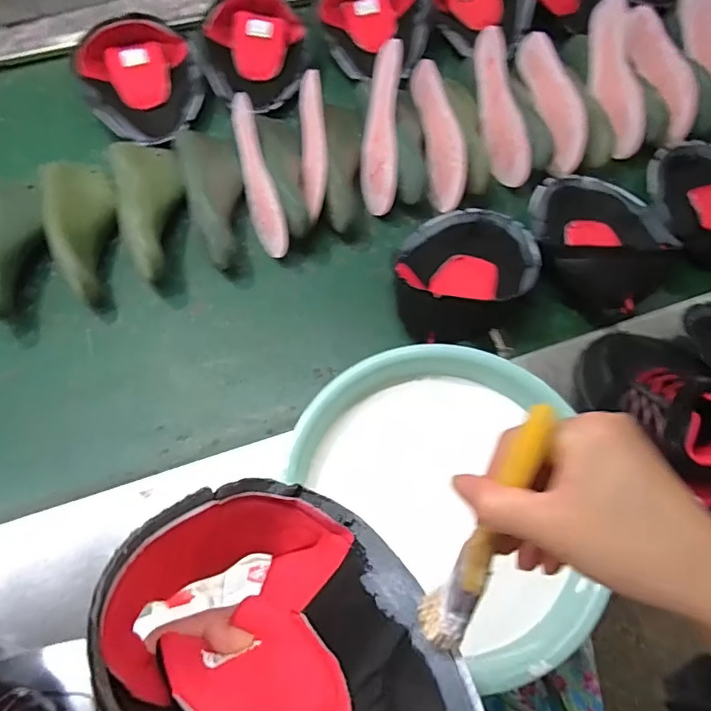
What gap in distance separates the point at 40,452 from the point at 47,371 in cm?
10.7

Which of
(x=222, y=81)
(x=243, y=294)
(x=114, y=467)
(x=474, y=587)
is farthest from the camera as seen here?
(x=222, y=81)

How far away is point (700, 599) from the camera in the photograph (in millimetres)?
209

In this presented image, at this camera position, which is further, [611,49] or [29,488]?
[611,49]

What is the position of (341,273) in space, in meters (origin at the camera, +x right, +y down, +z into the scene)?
(-0.021, -0.118, 0.732)

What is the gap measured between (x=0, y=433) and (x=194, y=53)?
65.5 cm

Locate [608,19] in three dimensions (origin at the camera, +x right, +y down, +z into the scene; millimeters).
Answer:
(389, -516, 784)

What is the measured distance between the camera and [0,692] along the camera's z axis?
43.9 centimetres

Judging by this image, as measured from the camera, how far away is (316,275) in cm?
73.4

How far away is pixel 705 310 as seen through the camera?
0.63 metres

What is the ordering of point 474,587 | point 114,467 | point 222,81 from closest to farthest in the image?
point 474,587 → point 114,467 → point 222,81

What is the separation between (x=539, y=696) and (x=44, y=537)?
54.5 centimetres

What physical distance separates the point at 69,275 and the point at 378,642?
0.59 metres

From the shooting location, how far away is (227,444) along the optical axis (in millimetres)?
635

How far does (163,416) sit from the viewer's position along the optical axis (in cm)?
66.3

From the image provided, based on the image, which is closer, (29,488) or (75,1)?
(29,488)

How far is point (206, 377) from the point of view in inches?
26.66

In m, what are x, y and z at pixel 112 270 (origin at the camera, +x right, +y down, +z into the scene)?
(-0.350, -0.122, 0.735)

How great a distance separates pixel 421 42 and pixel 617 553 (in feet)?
2.82

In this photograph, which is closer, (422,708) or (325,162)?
(422,708)

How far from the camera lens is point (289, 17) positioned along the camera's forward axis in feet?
2.80

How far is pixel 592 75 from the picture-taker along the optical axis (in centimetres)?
80.8

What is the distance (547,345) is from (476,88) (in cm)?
44.8
